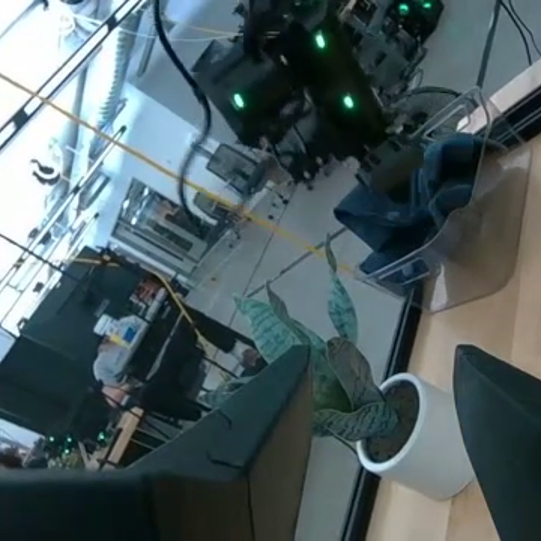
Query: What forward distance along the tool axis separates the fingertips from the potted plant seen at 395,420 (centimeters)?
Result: Still 26.6 cm.
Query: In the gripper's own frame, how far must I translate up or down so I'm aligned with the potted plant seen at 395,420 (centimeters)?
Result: Go 21.2 cm down.
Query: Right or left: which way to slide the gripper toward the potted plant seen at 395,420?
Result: It's right for the potted plant seen at 395,420.
